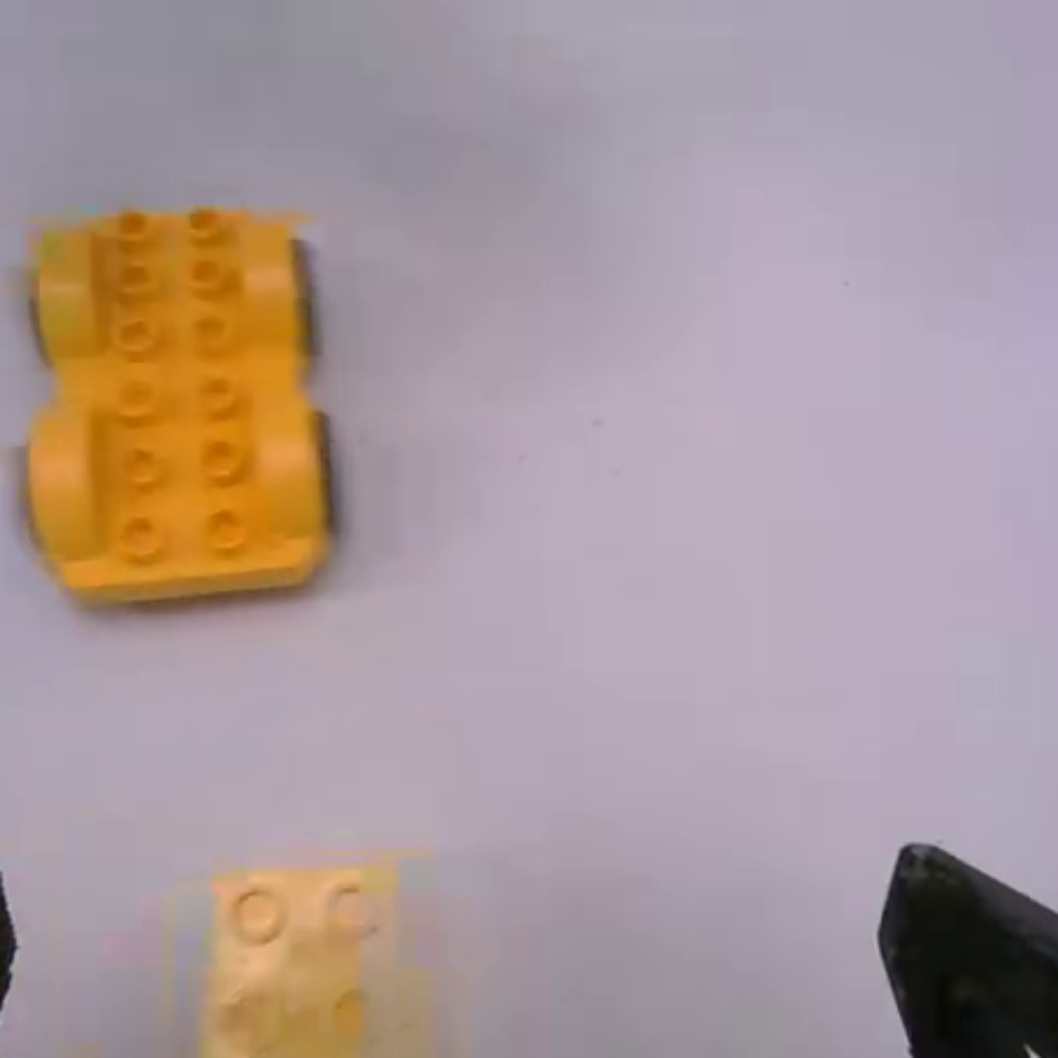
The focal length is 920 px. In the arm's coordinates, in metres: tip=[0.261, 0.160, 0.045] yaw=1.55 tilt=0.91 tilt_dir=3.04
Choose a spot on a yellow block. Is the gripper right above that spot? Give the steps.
Yellow block: at (173, 452)
Where the gripper would land: (398, 952)
Gap right in the image: about -0.050 m
Gap up in the image: about 0.094 m
Image right, in the arm's axes = (cos(yaw), sin(yaw)) = (cos(1.55), sin(1.55)) = (0.021, 1.000)
Image up, in the arm's axes = (-sin(yaw), cos(yaw)) = (-1.000, 0.021)
Move = gap right * image right + gap up * image up = -0.050 * (0.021, 1.000) + 0.094 * (-1.000, 0.021) = (-0.095, -0.048) m
New position = tip + move = (0.261, 0.160) + (-0.095, -0.048) = (0.166, 0.112) m
Length of the move = sqrt((-0.095)^2 + (-0.048)^2) = 0.106 m
Lined up (within 0.02 m)? 0.106 >= 0.02, so no
